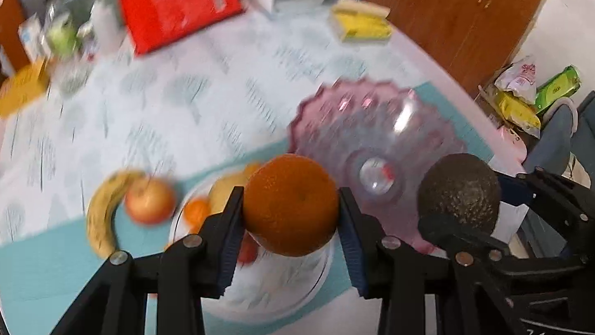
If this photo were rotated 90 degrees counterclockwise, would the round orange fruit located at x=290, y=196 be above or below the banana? above
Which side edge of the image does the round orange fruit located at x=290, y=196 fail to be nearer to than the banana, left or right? left
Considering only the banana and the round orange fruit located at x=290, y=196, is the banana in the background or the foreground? the background
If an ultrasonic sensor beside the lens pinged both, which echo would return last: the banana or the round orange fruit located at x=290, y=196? the banana
